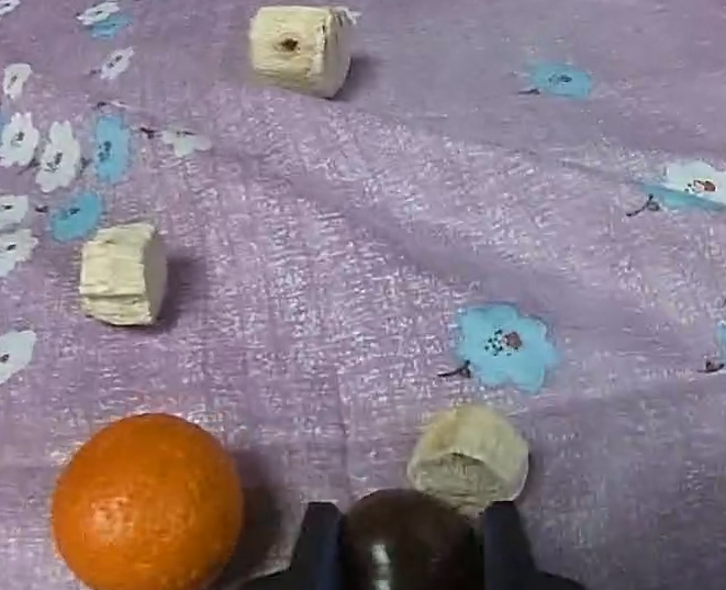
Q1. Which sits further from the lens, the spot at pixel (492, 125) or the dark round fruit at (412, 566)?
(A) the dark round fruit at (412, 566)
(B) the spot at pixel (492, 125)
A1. (B)

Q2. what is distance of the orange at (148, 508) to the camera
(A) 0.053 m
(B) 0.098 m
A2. (B)

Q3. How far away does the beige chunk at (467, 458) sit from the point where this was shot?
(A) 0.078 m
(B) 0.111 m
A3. (B)

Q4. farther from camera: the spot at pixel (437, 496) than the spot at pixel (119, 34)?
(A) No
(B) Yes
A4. (A)

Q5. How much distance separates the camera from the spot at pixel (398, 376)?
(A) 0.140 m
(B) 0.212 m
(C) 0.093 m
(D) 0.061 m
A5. (A)

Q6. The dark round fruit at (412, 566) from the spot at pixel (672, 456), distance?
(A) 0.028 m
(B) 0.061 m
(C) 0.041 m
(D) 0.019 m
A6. (B)

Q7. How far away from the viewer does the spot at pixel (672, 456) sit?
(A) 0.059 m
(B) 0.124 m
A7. (B)

